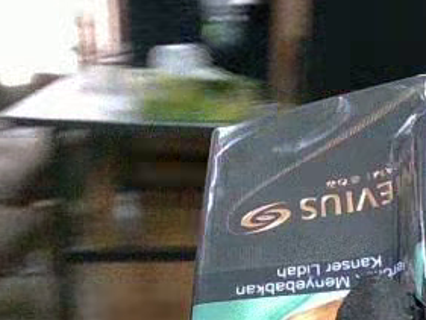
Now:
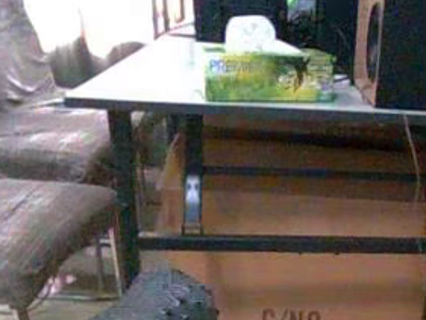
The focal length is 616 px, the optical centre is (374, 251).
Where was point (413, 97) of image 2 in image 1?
hidden
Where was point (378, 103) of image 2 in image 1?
hidden
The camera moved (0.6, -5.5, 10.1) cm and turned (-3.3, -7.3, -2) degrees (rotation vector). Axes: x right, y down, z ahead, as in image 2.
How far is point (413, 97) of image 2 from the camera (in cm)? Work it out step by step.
Match in image 1: hidden, so can't triangulate
Depth: about 89.4 cm
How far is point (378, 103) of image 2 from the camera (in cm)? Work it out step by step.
Match in image 1: hidden, so can't triangulate
Depth: about 89.7 cm
